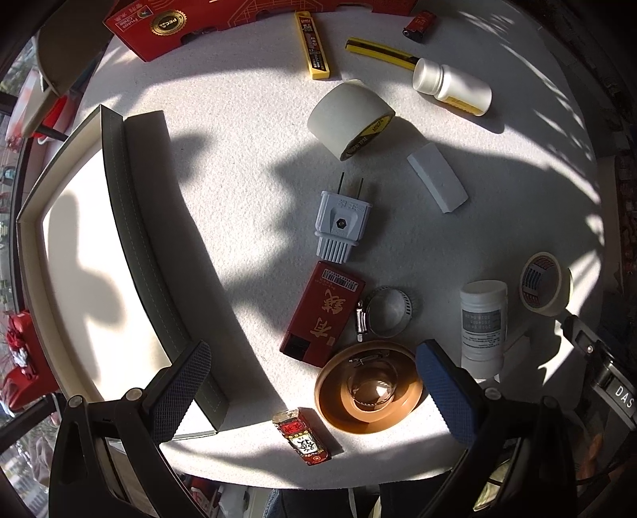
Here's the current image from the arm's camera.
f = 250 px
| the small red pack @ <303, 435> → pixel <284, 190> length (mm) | 207 |
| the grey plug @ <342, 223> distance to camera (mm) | 161 |
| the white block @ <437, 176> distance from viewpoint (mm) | 161 |
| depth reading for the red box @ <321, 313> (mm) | 171 |
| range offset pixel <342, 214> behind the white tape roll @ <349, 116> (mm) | 44 |
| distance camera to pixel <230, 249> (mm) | 174 |
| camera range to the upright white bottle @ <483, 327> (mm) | 142 |
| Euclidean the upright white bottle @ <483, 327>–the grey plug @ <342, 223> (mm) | 127 |
